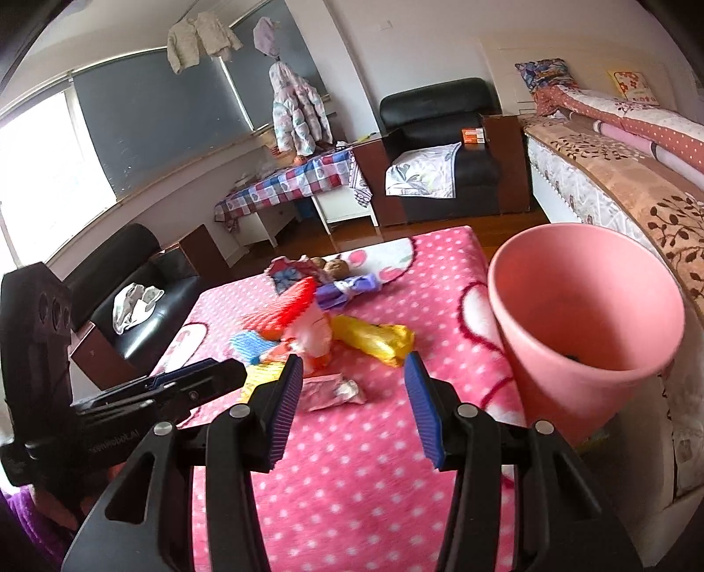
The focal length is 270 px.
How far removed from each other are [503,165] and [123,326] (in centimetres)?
204.2

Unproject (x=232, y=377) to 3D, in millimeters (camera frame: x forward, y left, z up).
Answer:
(140, 70, -51)

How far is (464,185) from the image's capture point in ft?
4.013

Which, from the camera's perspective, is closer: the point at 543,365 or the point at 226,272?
the point at 543,365

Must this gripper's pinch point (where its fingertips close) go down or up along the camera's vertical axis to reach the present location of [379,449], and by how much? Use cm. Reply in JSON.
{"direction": "down", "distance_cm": 8.4}

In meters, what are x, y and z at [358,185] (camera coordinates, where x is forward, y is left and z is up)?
(1.463, -0.031, 0.596)

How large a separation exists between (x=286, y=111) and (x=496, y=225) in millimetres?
1500

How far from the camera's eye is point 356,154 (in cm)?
135.5

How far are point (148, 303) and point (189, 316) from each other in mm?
864

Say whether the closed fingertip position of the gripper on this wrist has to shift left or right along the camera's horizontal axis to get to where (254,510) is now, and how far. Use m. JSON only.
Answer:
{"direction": "left", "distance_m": 0.025}

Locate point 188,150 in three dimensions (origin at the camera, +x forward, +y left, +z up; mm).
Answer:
(1670, 1318, 1118)

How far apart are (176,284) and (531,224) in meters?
1.828

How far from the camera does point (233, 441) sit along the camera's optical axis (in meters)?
0.061

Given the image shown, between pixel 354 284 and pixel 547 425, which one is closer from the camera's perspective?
pixel 547 425

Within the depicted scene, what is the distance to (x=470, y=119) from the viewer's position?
1.337 m

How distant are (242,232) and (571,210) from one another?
2.209 meters

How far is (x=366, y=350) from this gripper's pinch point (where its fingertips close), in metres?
0.130

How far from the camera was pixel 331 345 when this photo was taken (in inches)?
11.38

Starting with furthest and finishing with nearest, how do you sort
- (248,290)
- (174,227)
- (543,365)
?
(174,227) → (248,290) → (543,365)

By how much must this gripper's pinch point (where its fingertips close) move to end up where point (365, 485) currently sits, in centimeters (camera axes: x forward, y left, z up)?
(2.7, -0.8, -10.3)

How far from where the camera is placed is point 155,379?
5.81 inches

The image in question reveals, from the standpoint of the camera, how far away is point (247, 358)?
0.901ft

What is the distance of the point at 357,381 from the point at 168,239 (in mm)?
1937

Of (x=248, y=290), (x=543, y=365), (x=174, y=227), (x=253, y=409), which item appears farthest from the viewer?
(x=174, y=227)

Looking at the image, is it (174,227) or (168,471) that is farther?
(174,227)

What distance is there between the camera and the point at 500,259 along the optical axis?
24.7 cm

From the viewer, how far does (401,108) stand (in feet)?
5.043
